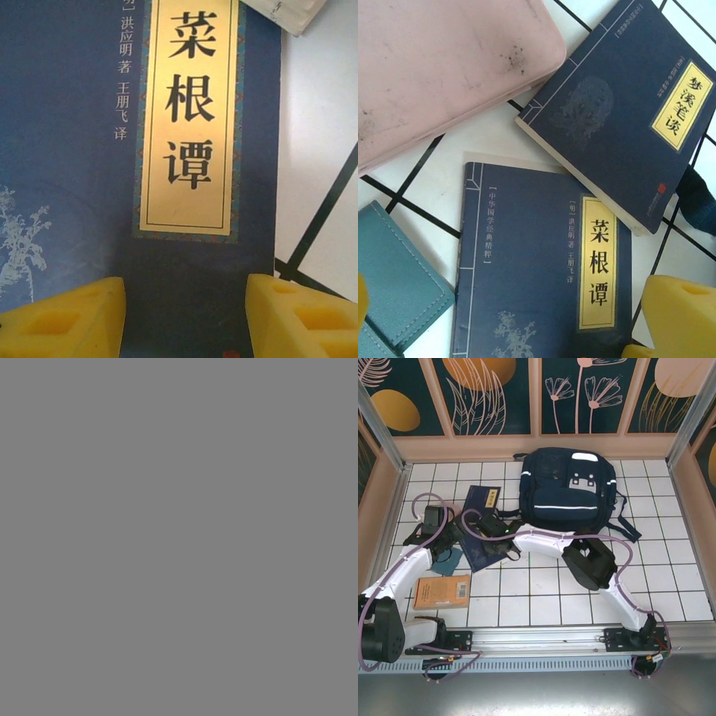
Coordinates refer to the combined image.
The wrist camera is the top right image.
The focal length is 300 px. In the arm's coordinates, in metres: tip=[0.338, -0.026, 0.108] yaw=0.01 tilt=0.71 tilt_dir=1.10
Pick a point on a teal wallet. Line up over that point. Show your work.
Teal wallet: at (397, 272)
Going straight down, the gripper lands at: (446, 258)
Gap right in the image ≈ -0.030 m
Gap up in the image ≈ -0.005 m
Image right, in the arm's axes = (cos(yaw), sin(yaw)) = (cos(0.01), sin(0.01)) = (1.000, 0.010)
Image up, in the arm's axes = (-sin(yaw), cos(yaw)) = (-0.010, 1.000)
Move = gap right × image right + gap up × image up = -0.030 × (1.000, 0.010) + (-0.005) × (-0.010, 1.000) = (-0.030, -0.005) m
Goal = tip + move = (0.338, -0.026) + (-0.030, -0.005) = (0.308, -0.031) m
Length of the move = √((-0.030)² + (-0.005)²) = 0.030 m
Lined up before moving (within 0.02 m)? 0.030 ≥ 0.02, so no
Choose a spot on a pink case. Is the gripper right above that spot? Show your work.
Pink case: at (376, 89)
Going straight down, the gripper lands at: (446, 258)
Gap right in the image ≈ -0.045 m
Gap up in the image ≈ 0.090 m
Image right, in the arm's axes = (cos(yaw), sin(yaw)) = (cos(0.01), sin(0.01)) = (1.000, 0.010)
Image up, in the arm's axes = (-sin(yaw), cos(yaw)) = (-0.010, 1.000)
Move = gap right × image right + gap up × image up = -0.045 × (1.000, 0.010) + 0.090 × (-0.010, 1.000) = (-0.046, 0.090) m
Goal = tip + move = (0.338, -0.026) + (-0.046, 0.090) = (0.292, 0.064) m
Length of the move = √((-0.046)² + 0.090²) = 0.101 m
Lined up (within 0.02 m)? 0.101 ≥ 0.02, so no
